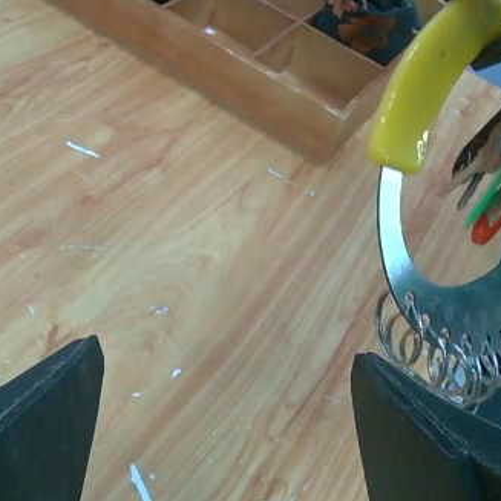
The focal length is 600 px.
From which side should air be blown at the yellow tag near (478, 17) to move it away from the photo's middle, left or right? Format: JSON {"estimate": "left"}
If the yellow tag near (478, 17) were slid sideways to the farther side edge of the photo, which edge would it reach, left or right? Format: JSON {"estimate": "left"}
